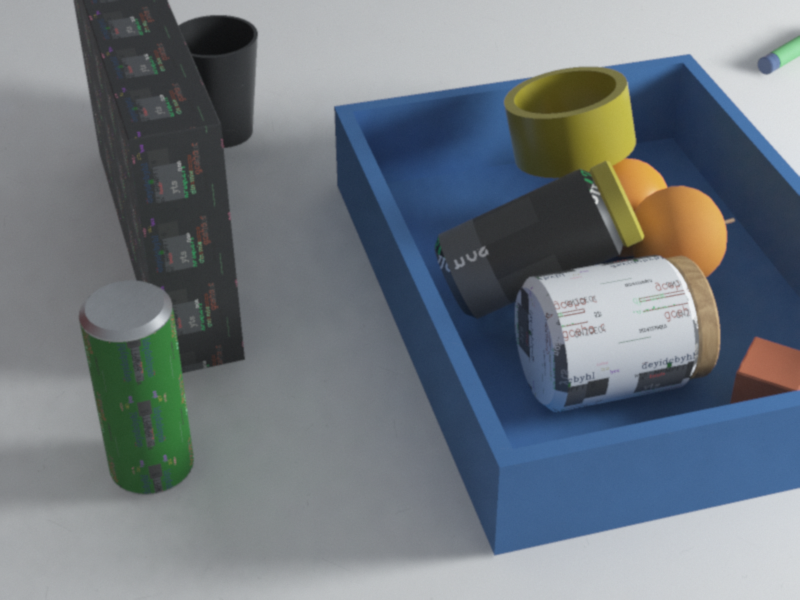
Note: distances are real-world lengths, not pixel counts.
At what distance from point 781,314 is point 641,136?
0.236m

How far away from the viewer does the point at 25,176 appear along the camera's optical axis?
1121 millimetres

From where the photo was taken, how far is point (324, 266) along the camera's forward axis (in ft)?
3.368

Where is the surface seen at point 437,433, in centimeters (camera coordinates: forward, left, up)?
(88.9, -2.4, -8.7)

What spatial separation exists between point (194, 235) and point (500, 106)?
32.6 cm

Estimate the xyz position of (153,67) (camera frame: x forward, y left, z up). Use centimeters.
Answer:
(87.7, 15.8, 14.9)

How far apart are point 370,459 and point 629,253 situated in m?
0.268

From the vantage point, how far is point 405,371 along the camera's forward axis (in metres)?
0.936

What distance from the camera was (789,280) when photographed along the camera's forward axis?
3.285 feet

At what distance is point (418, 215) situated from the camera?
107.2 cm

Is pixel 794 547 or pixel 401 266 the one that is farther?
pixel 401 266

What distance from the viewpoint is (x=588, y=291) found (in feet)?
2.814

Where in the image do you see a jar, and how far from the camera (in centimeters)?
(537, 238), 90.2 centimeters

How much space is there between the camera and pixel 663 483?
811 millimetres

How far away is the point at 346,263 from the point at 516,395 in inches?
7.46

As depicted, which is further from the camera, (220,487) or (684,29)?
(684,29)

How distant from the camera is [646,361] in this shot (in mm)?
857

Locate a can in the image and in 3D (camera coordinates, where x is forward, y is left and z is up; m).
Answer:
(138,385), at (0.786, 0.150, -0.049)

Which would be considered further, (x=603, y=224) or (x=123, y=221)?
(x=123, y=221)
